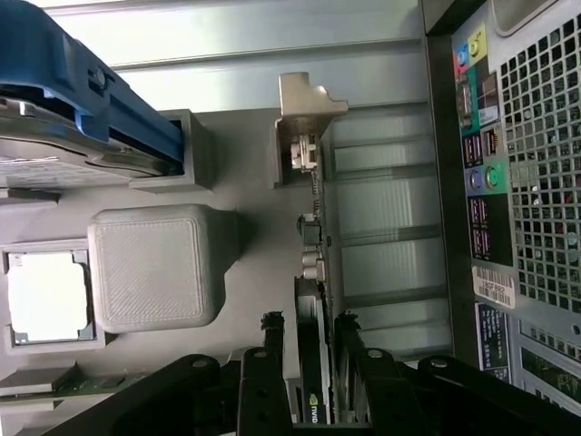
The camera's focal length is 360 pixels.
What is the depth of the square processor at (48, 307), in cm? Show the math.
Actual size ≈ 5.1 cm
Endpoints: (45, 252), (50, 340)
Size in pixels = √((50 − 45)² + (340 − 252)²) = 88 px
Depth = focal length × actual size ÷ size in pixels = 360 × 5.1 ÷ 88 = 20.9 cm
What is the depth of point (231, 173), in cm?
21.9
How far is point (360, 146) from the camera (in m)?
0.23
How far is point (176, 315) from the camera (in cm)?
8.1
